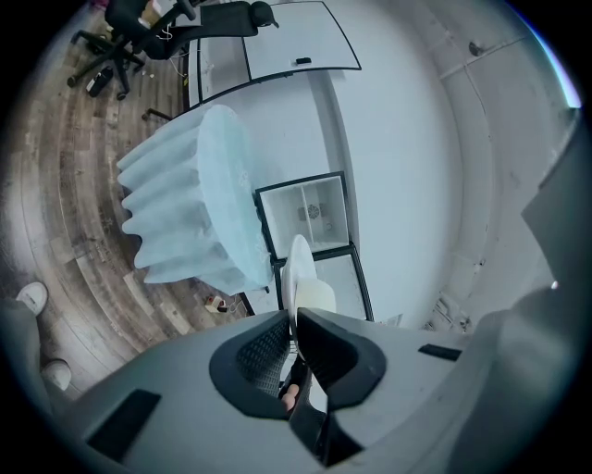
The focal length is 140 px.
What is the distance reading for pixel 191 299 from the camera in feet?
2.867

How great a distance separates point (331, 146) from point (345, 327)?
51.75 inches

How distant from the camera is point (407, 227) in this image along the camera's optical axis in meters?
1.181

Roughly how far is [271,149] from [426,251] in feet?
6.428

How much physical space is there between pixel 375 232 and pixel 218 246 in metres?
1.261

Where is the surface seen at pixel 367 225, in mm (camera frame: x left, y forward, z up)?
(-636, 1168, 103)

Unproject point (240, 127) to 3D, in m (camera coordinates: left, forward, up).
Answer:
(0.297, 0.597, 0.579)

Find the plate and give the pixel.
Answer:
(298, 268)

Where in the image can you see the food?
(316, 299)

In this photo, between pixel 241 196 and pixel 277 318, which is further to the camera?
pixel 241 196

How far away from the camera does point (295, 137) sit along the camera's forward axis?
40.53 inches

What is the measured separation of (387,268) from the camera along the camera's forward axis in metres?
1.325

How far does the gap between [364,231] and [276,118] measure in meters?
1.264

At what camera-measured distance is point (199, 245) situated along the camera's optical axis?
13.46 inches

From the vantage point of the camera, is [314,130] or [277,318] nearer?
[277,318]

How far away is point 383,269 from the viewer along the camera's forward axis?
1331 mm

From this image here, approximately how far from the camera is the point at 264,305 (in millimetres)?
1638

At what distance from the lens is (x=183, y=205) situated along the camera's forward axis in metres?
0.292

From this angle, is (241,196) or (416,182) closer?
(241,196)
